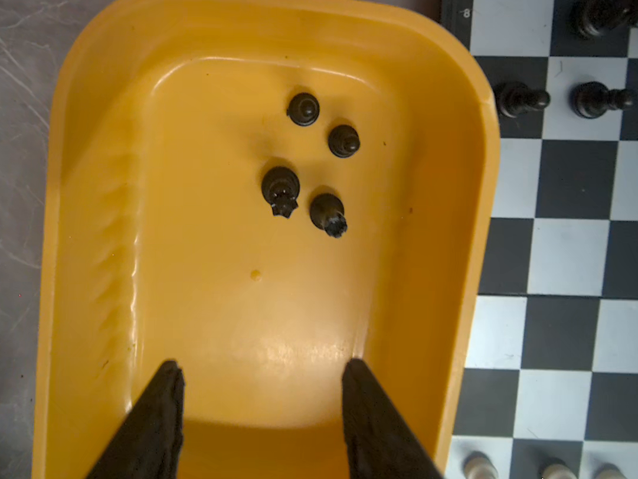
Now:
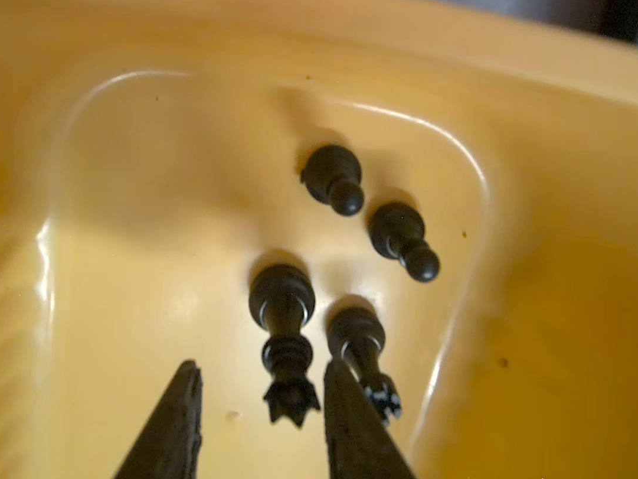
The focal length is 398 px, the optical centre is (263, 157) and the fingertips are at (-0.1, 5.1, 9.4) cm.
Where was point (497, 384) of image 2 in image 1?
[408, 226]
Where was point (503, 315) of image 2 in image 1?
[408, 187]
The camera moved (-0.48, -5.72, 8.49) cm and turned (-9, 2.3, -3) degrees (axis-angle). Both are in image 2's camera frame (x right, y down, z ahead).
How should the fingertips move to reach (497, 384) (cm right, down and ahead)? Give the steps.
Match in image 1: (408, 226)
Lens distortion: small
Without the rotation = (408, 226) rotated by (9, -2.3, 3) degrees = (386, 169)
Disparity in y = 169 - 384 = -215 px
Pixels from centre = 169 - 157 = 12 px
Depth = (focal length × move down - pixels from centre × move ahead) / disparity = (398 × (-5.72) - 12 × 8.49) / (-215) = (-2276.56 - 101.88) / (-215) = -2378.44 / (-215) = 11.1 cm
Right of the camera ≈ 6.6 cm
Down from the camera ≈ 5.9 cm
Offset = (right, down, depth) - fingertips = (6.6, 5.9, 11.1) - (-0.1, 5.1, 9.4) = (6.7, 0.8, 1.7) cm
Between the fingers? no
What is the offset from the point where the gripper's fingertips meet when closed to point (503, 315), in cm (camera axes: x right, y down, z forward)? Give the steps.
Match in image 1: (408, 187)
Lens distortion: small
Without the rotation = (408, 187) rotated by (9, -2.3, 3) degrees = (390, 131)
Disparity in y = 131 - 315 = -184 px
Pixels from centre = 131 - 157 = -26 px
Depth = (focal length × move down - pixels from centre × move ahead) / disparity = (398 × (-5.72) - (-26) × 8.49) / (-184) = (-2276.56 - (-220.74)) / (-184) = -2055.82 / (-184) = 11.2 cm
Right of the camera ≈ 6.8 cm
Down from the camera ≈ 4.2 cm
Offset = (right, down, depth) - fingertips = (6.8, 4.2, 11.2) - (-0.1, 5.1, 9.4) = (6.9, -0.9, 1.8) cm
Between the fingers? no
